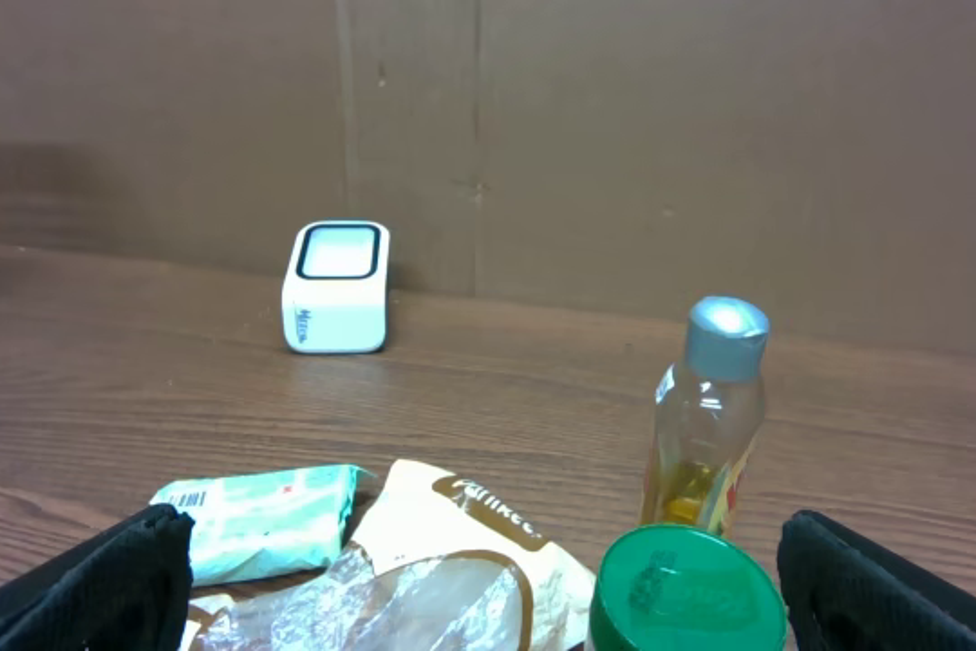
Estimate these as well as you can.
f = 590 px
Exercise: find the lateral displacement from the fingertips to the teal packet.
About 12.3cm to the left.
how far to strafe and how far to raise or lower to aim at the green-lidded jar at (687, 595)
Roughly 6.6cm to the right and 10.2cm down.
